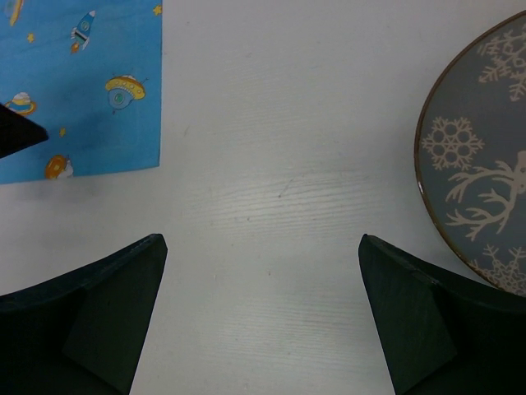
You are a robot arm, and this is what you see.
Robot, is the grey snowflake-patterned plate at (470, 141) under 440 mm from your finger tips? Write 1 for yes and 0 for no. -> 1
